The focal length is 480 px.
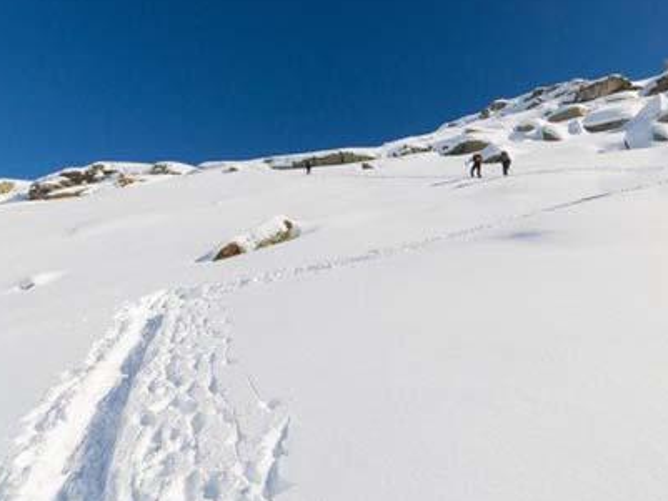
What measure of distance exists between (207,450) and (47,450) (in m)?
1.84

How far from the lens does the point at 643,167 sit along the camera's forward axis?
20.3 meters

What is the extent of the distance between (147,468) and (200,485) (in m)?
0.73

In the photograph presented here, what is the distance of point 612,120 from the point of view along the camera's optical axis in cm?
4140

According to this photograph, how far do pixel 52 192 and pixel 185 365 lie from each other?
2429 inches

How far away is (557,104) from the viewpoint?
219ft

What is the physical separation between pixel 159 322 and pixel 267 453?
21.5ft

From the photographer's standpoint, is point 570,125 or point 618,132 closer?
point 618,132

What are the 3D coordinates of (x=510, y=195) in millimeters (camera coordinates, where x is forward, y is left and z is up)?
(18388, -7013, 2169)

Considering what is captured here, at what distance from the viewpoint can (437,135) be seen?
68032 millimetres

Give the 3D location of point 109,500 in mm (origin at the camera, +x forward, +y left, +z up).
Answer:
(3992, 1815, -2040)

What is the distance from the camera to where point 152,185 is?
42.8m

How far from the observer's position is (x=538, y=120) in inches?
2011

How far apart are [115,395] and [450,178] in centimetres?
2421

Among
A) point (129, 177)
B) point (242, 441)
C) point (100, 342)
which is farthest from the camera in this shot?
point (129, 177)

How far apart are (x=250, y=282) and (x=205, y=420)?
23.6ft

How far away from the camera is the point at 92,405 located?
20.3 feet

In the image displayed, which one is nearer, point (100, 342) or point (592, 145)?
point (100, 342)

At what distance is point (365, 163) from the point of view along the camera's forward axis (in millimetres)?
43662

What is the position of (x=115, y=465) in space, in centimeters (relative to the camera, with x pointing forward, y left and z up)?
(451, 198, -198)

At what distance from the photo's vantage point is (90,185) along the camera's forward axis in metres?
63.7

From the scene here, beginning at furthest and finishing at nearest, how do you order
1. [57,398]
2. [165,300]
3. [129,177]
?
[129,177]
[165,300]
[57,398]

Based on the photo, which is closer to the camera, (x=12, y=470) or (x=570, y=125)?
(x=12, y=470)
